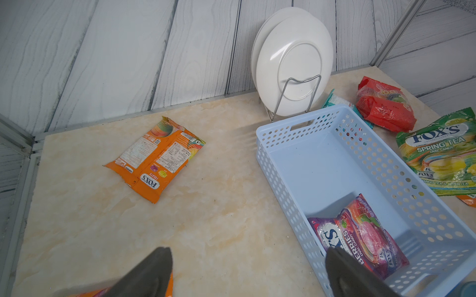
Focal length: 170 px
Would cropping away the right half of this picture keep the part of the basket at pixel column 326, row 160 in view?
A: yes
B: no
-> B
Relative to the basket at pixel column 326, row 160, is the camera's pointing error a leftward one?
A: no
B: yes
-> B
